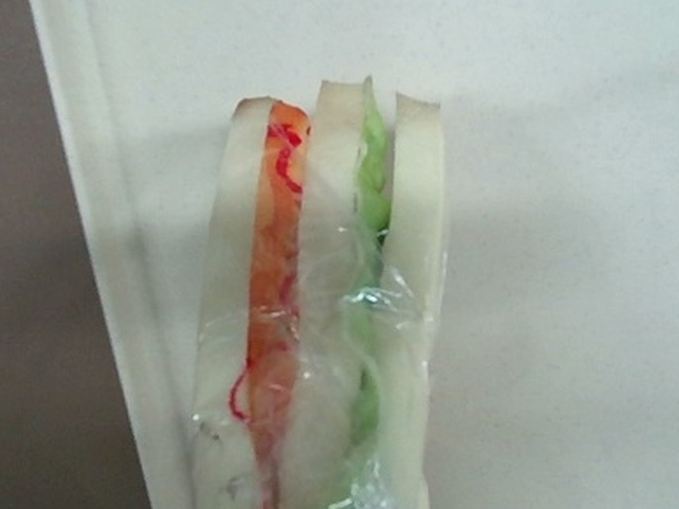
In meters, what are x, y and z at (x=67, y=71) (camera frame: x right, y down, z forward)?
(-0.081, -0.055, 0.209)

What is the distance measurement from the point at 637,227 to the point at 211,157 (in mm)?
129

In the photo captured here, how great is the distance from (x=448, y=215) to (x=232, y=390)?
115 mm

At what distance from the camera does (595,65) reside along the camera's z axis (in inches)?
7.37

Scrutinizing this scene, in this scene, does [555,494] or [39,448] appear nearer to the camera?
[555,494]

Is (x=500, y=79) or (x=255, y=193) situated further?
(x=500, y=79)

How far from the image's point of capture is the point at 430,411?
218mm

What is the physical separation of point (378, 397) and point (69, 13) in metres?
0.161

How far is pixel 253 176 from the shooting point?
0.402 ft

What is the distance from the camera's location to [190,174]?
21.2 cm

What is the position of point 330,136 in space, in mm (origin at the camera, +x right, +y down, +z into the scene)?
(-1, -21, 125)

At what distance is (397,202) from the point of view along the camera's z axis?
11.9 cm

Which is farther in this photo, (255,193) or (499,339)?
(499,339)

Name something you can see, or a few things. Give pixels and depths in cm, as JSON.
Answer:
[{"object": "sandwich", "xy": [316, 388], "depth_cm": 10.3}]

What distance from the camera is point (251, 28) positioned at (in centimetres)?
19.9

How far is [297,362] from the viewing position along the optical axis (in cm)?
10.5

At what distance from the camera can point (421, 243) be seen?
0.115 meters

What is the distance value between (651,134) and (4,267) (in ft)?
0.683
